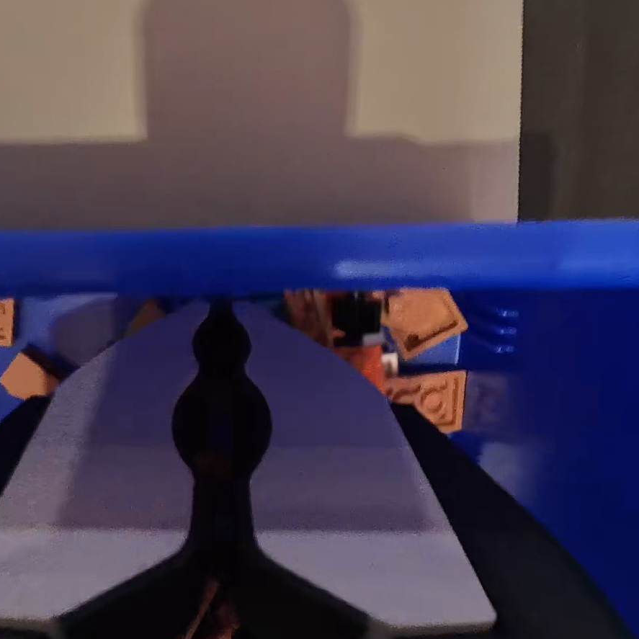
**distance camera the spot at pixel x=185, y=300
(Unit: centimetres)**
Approx. 14.2 cm

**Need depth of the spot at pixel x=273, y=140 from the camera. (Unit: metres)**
Approx. 0.141 m

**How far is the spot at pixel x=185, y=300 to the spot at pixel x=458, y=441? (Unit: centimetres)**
Approx. 8.0 cm

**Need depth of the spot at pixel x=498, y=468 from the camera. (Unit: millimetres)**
Approx. 140 mm

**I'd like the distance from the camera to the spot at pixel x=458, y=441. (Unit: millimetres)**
Approx. 158 mm

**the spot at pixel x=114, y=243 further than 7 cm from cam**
No

